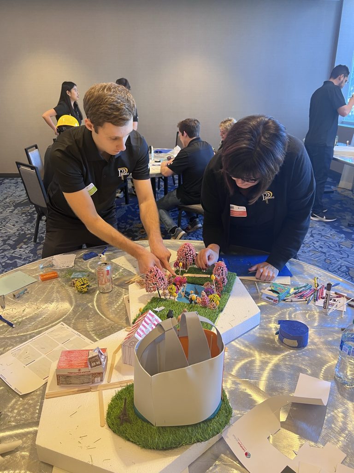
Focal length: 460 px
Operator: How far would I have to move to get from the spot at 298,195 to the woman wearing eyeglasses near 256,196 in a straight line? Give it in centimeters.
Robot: 22 cm or so.
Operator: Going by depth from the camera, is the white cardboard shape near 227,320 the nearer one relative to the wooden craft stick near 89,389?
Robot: no
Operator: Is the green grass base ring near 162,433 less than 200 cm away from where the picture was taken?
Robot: yes
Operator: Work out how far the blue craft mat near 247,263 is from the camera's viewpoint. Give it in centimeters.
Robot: The blue craft mat near 247,263 sits about 210 cm away.
